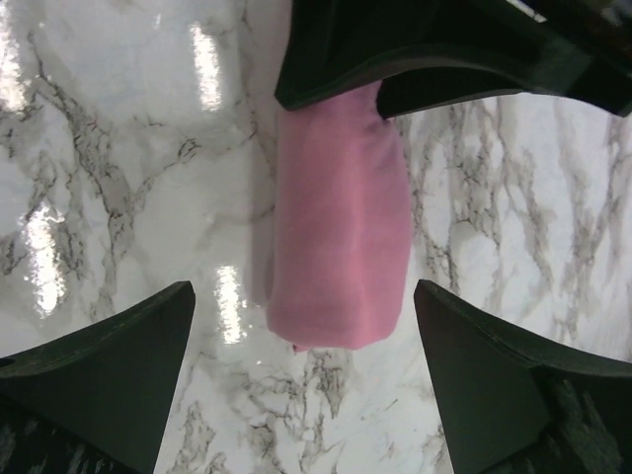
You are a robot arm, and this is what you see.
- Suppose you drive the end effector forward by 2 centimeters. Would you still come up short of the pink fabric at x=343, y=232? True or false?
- True
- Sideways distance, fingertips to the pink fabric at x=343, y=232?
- Right by 1.8 centimeters
